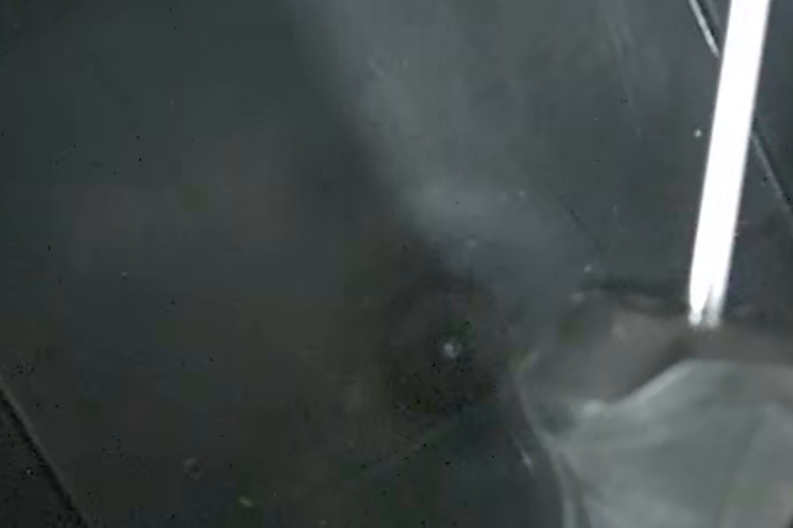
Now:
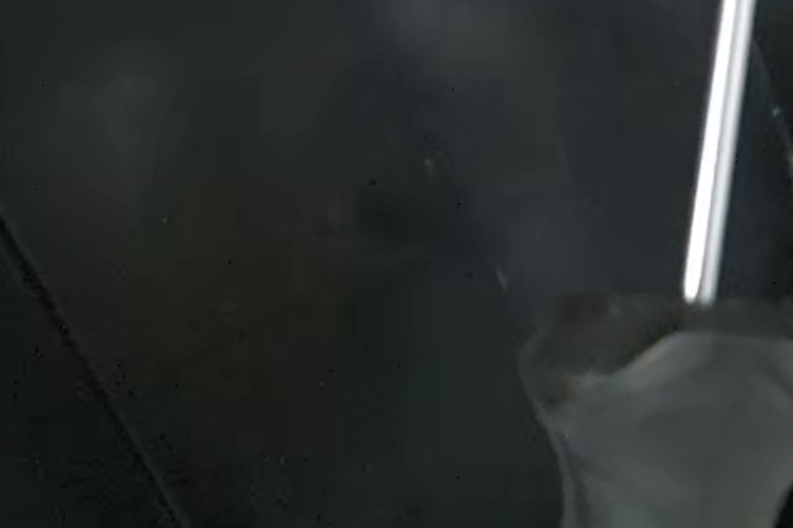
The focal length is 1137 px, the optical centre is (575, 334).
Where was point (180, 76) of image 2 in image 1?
[198, 276]
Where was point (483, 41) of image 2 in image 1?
[501, 221]
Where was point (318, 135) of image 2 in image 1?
[336, 325]
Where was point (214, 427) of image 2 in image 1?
out of view
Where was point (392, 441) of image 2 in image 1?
out of view
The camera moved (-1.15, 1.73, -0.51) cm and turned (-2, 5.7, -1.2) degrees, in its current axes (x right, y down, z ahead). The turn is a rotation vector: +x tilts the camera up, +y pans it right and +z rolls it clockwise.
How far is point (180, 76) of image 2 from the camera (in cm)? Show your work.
Match in image 1: (198, 276)
Lens distortion: small, but non-square pixels can throw off triangulation
Depth ≈ 14.1 cm
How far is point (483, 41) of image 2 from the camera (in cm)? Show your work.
Match in image 1: (501, 221)
Lens distortion: small, but non-square pixels can throw off triangulation
Depth ≈ 15.1 cm
